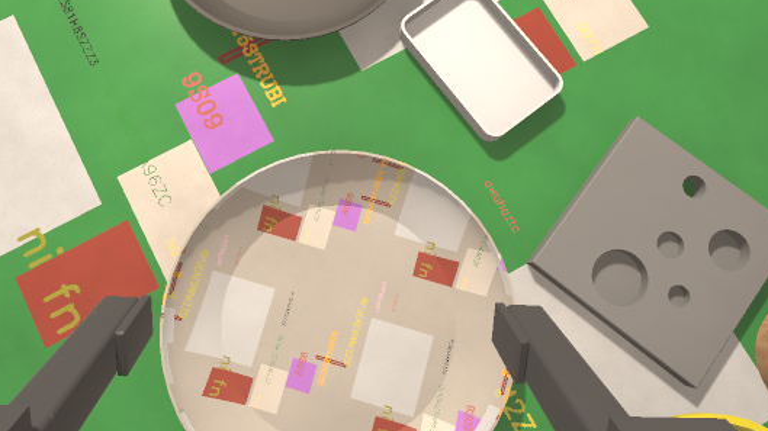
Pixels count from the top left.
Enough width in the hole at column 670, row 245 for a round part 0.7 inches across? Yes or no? No
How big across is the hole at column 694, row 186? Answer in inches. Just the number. 0.4
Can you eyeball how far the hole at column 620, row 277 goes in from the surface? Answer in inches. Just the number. 0.2
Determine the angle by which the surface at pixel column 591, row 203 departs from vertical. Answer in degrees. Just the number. 90
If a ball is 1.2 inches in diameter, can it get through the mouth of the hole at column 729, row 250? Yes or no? No
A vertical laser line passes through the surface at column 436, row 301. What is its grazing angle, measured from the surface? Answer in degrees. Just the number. 90
